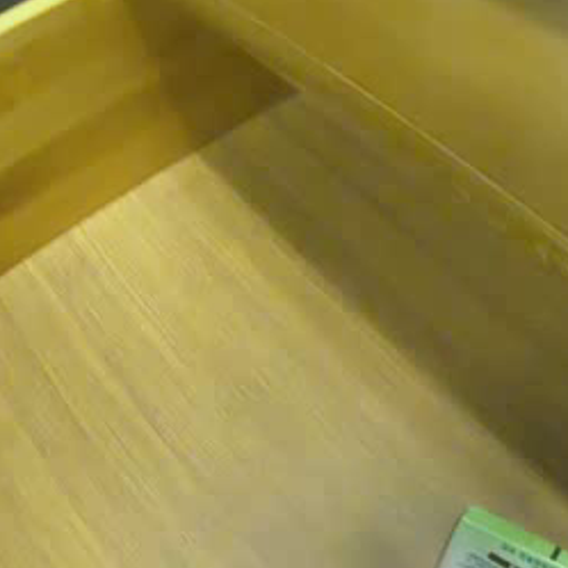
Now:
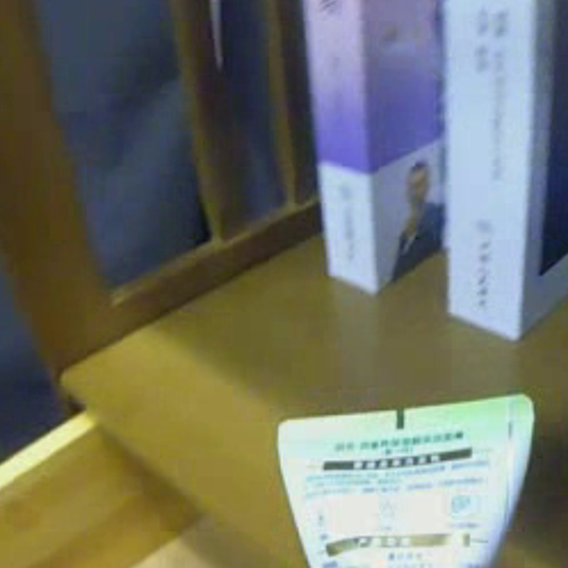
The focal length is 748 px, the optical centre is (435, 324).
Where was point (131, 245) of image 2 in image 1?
out of view
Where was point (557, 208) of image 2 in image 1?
out of view
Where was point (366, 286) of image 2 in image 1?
out of view
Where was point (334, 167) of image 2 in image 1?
out of view
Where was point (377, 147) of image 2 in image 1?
out of view
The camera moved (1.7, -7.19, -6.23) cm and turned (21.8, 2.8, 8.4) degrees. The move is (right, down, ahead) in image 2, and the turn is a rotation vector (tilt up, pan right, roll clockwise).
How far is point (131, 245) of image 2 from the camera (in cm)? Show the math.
Same point in image 1: out of view, so can't triangulate
Depth by eye ≈ 79.9 cm
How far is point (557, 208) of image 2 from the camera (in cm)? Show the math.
Same point in image 1: out of view, so can't triangulate
Depth by eye ≈ 28.2 cm
